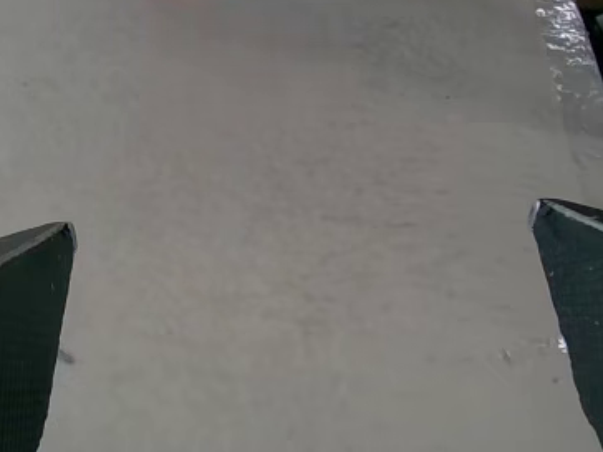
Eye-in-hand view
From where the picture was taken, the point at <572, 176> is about 10 in away.
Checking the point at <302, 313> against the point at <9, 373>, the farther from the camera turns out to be the point at <302, 313>.
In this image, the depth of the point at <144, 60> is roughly 10 in.
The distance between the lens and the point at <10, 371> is 3 in.
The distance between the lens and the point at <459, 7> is 12 in.
